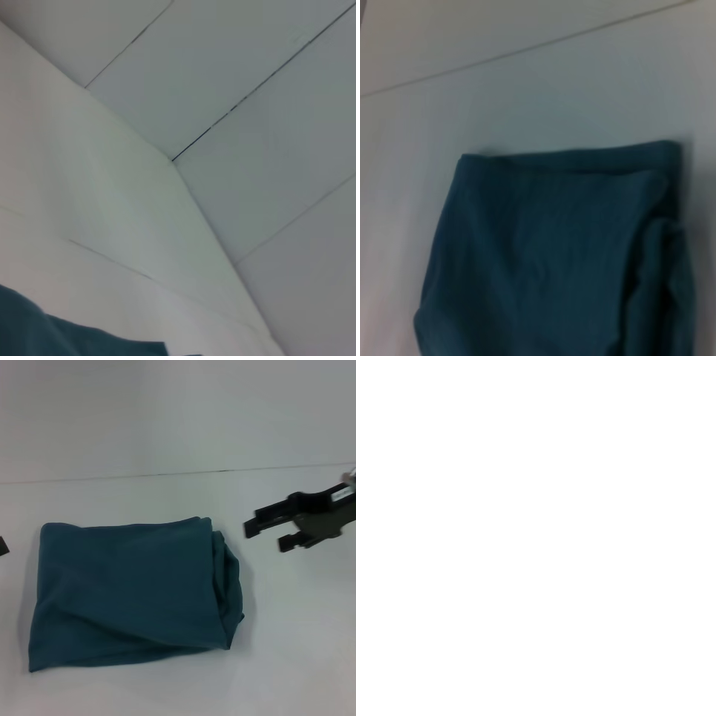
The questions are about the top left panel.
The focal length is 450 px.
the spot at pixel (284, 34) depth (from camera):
1.149 meters
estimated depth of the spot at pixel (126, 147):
0.997 meters
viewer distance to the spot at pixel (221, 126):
1.266 meters
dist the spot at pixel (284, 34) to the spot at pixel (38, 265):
0.938 meters
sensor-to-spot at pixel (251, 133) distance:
1.205 meters
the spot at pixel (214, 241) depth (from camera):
1.099 meters
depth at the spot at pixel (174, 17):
1.003 meters
